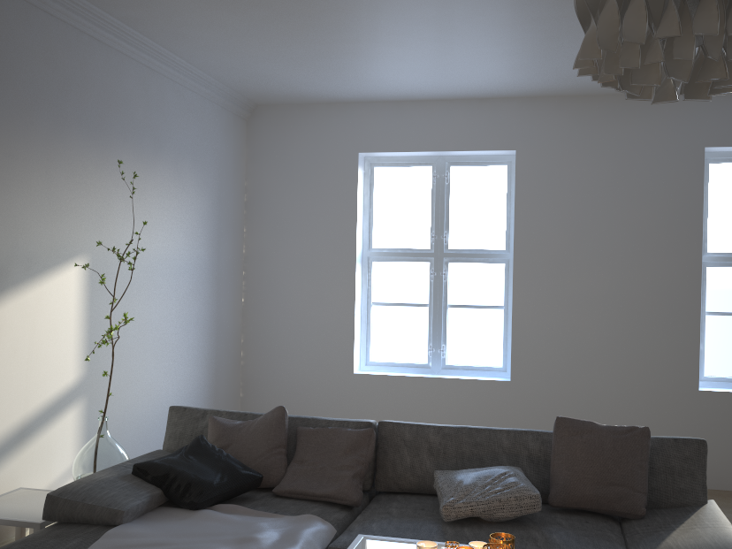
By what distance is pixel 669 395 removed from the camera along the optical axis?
552cm

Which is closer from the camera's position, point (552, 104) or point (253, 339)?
point (552, 104)

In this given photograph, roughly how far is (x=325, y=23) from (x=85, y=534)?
281 cm

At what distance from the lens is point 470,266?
612 cm

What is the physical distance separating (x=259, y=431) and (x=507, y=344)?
2831 mm

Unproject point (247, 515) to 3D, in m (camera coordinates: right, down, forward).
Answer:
(-0.48, 0.98, 3.16)

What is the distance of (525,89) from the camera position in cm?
556

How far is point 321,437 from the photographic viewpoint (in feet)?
12.0

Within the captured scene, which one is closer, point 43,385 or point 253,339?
point 43,385

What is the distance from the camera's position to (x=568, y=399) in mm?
5681

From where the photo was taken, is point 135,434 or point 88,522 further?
point 135,434

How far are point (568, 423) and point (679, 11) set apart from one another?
2.42 m

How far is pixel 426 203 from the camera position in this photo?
6.21m

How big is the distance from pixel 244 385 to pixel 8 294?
2858mm

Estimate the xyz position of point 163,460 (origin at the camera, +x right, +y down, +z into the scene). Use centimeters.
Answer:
(-87, 80, 337)

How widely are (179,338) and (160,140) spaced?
1.30m

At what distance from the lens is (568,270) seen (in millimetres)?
5702

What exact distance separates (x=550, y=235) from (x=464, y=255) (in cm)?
70

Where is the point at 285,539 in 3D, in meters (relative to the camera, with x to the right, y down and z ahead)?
(-0.30, 0.98, 2.87)

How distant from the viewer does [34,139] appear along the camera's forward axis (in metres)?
3.79

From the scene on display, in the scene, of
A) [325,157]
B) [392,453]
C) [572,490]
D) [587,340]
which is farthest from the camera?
[325,157]

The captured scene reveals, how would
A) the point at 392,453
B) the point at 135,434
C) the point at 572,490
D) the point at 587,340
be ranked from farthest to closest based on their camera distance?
1. the point at 587,340
2. the point at 135,434
3. the point at 392,453
4. the point at 572,490

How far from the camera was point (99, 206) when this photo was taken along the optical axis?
4.32 m
